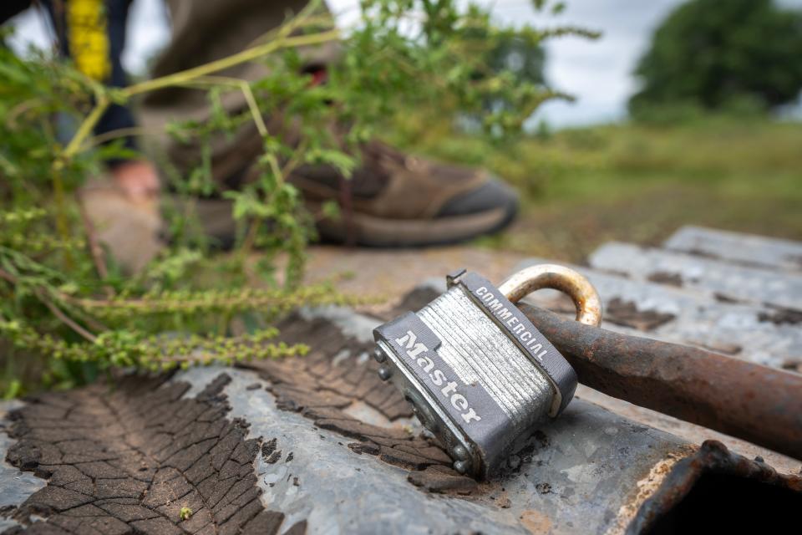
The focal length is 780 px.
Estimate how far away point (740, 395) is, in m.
0.284
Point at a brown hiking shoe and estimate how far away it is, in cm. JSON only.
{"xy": [405, 200], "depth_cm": 71.9}
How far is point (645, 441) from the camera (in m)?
0.326
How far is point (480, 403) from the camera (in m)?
0.313
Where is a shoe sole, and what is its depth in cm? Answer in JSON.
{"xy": [371, 226], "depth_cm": 71.6}
